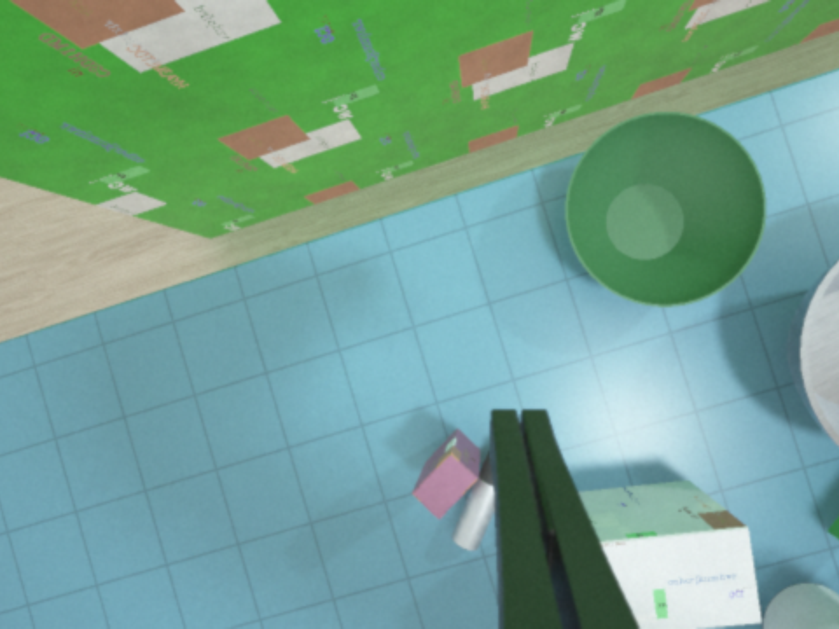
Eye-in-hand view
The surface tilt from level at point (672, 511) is 90°.
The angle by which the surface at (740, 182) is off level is 59°.
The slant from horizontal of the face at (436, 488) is 1°.
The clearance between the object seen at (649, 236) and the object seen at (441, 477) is 12.1 cm.
